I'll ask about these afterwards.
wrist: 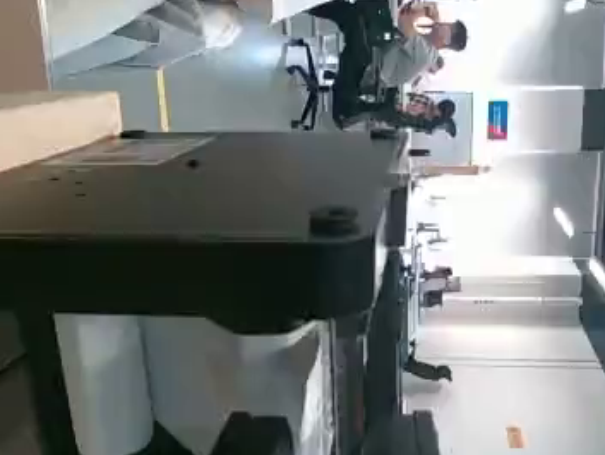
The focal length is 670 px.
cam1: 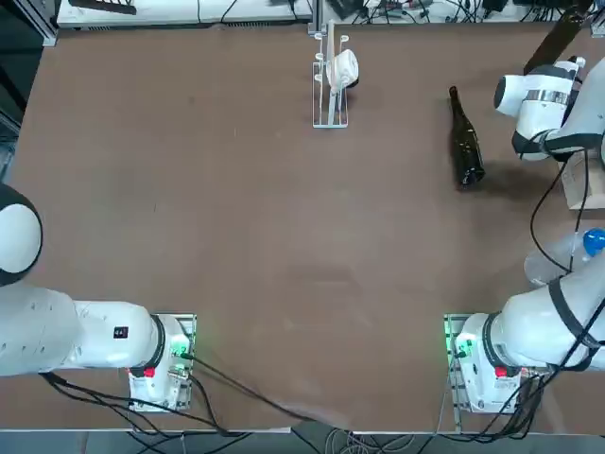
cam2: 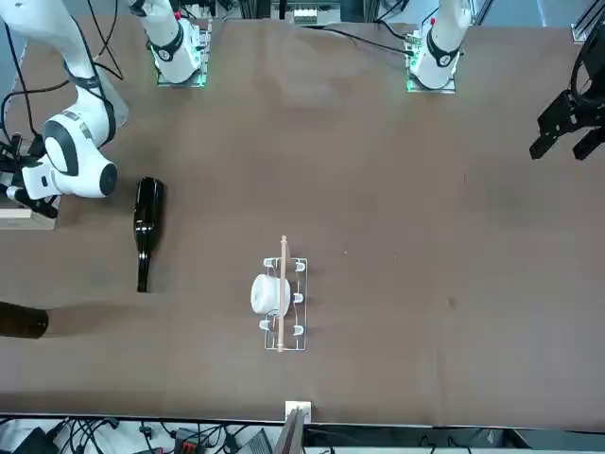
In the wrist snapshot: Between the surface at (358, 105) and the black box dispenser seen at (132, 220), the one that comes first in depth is the black box dispenser seen at (132, 220).
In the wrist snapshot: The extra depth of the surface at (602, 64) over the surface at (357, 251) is 6.1 m.
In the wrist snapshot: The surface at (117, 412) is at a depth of 0.2 m.
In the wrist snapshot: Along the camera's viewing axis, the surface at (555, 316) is 6.7 m out.
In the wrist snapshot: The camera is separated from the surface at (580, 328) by 6.7 m.
